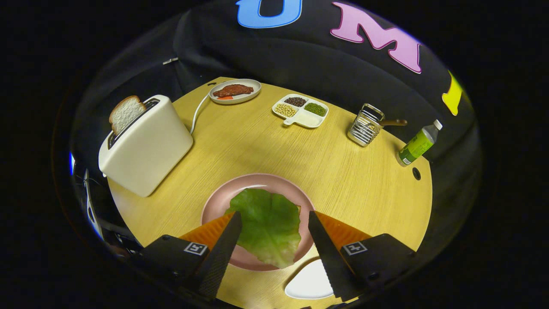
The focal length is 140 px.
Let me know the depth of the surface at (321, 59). 363 mm
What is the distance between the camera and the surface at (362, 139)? 335 mm
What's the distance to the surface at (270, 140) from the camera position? 346 mm
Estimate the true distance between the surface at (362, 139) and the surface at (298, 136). 181 mm
